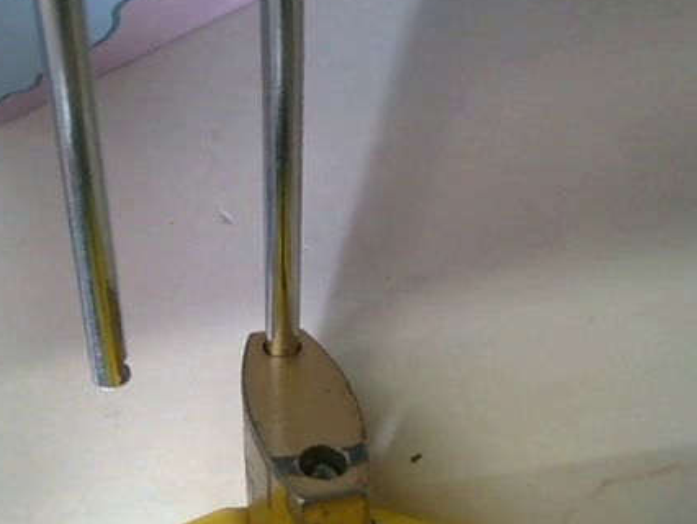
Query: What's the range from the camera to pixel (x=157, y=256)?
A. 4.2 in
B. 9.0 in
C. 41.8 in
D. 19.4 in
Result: A
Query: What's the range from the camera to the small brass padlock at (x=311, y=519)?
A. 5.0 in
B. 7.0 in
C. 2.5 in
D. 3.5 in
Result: C
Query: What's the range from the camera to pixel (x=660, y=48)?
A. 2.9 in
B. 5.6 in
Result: A
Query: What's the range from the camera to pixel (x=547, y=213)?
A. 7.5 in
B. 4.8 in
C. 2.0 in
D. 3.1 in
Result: D
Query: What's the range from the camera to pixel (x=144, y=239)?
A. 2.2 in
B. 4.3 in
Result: B
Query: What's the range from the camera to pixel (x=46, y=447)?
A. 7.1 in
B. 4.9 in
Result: B
